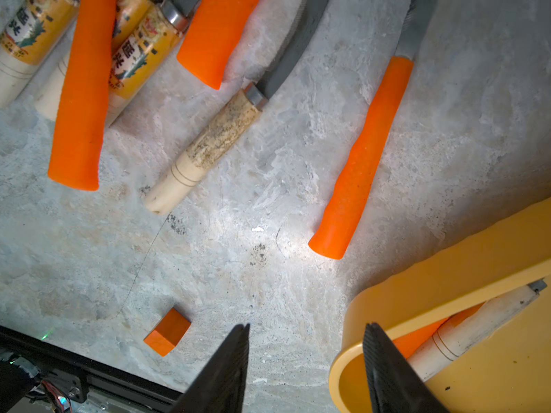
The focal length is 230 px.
Question: To get the orange cube near (163, 338) over to the orange-handled sickle near (85, 92), would it have to move closer to the camera or farther from the camera?
Answer: closer

Question: On which side of the gripper's jaws does the orange cube near (163, 338) appear in the photo, left or right?
Answer: left

Question: which way must the orange-handled sickle near (85, 92) travel sideways to end up centred in the photo?
Answer: right

